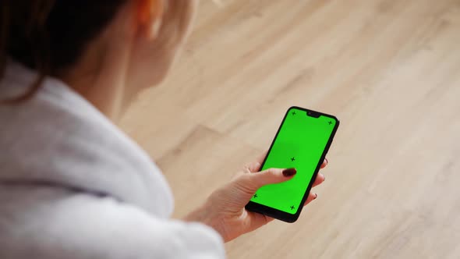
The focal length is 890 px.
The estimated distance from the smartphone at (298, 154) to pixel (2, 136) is 51.3 cm.
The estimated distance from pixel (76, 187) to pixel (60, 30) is 12.2 cm.
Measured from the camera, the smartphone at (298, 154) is 112.2 cm away.
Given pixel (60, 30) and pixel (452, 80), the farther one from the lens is pixel (452, 80).
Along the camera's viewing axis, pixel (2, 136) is 68.0 cm out.
